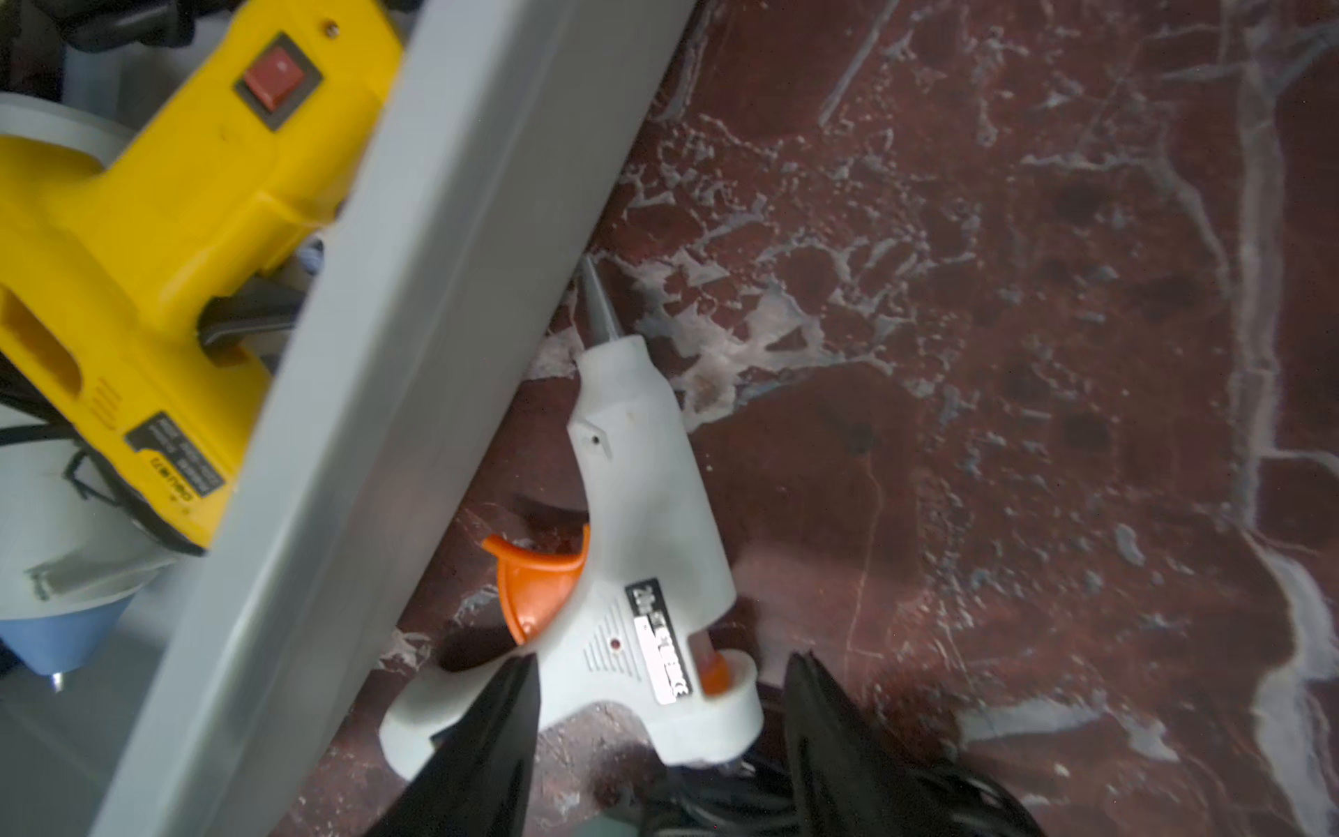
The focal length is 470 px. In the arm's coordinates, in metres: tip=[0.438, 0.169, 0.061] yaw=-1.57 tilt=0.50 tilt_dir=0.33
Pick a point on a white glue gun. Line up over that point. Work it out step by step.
White glue gun: pixel (611, 612)
Where the gripper would land: (677, 627)
Error right in the picture ≈ -0.017 m
Error up in the picture ≈ 0.002 m
Picture right, in the arm's axes = (cos(yaw), sin(yaw)) = (cos(-1.57), sin(-1.57)) = (0.001, -1.000)
Picture up, in the arm's axes = (-sin(yaw), cos(yaw)) = (1.000, 0.001)
Move = error right × picture right + error up × picture up = -0.017 × (0.001, -1.000) + 0.002 × (1.000, 0.001) = (0.002, 0.017) m
New position = tip + move = (0.438, 0.169) + (0.002, 0.017) = (0.440, 0.186) m
Distance to move = √(0.002² + 0.017²) = 0.017 m
Lined up before moving (within 0.02 m)? 0.017 < 0.02, so yes
